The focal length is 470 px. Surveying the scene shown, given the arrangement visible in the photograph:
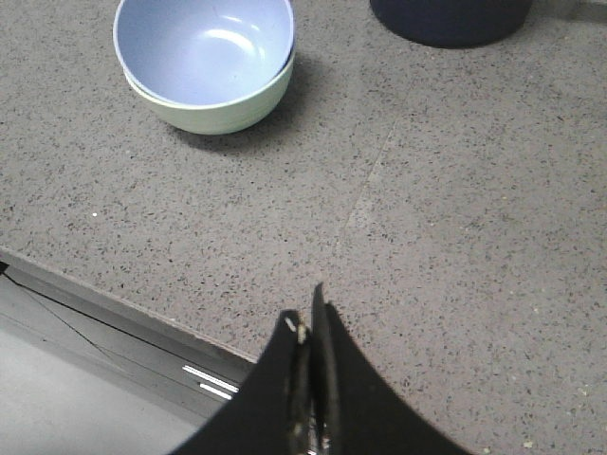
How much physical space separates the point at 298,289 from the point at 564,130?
0.819 feet

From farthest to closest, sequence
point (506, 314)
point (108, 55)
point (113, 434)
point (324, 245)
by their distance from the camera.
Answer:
1. point (113, 434)
2. point (108, 55)
3. point (324, 245)
4. point (506, 314)

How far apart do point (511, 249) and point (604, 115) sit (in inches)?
6.33

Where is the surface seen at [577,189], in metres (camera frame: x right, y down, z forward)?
(0.200, -0.020, 0.341)

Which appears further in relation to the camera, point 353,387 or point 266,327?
point 266,327

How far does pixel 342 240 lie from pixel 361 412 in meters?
0.256

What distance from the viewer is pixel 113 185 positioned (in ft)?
1.186

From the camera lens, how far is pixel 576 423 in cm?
25.5

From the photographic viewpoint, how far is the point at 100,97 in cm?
41.7

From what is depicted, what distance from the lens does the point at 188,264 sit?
32.0cm

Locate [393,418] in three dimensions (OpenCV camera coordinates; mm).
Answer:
(13, 29, 69)

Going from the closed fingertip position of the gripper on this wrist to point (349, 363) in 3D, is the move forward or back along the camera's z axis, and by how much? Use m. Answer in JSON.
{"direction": "back", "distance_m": 0.031}

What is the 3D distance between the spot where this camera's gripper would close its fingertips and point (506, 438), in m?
0.194

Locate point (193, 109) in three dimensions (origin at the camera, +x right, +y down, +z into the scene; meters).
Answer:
(-0.074, -0.075, 0.327)

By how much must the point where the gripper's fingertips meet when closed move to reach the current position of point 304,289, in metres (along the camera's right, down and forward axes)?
(0.000, 0.016, 0.190)

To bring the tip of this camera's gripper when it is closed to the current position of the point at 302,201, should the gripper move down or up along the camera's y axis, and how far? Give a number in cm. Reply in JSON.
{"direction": "up", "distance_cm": 4.3}

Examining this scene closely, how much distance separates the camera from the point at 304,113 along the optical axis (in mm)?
397

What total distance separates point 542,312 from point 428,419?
10.0 cm

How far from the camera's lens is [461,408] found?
0.860 ft

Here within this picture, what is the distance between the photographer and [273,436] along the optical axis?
0.065 meters

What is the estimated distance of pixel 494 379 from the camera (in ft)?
0.885

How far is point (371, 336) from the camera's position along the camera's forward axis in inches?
11.29

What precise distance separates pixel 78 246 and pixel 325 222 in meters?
0.176

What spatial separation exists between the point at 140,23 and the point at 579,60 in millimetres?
375

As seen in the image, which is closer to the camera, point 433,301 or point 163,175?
point 433,301

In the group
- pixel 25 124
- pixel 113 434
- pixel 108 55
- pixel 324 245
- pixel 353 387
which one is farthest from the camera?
pixel 113 434

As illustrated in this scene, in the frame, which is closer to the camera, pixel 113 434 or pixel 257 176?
pixel 257 176
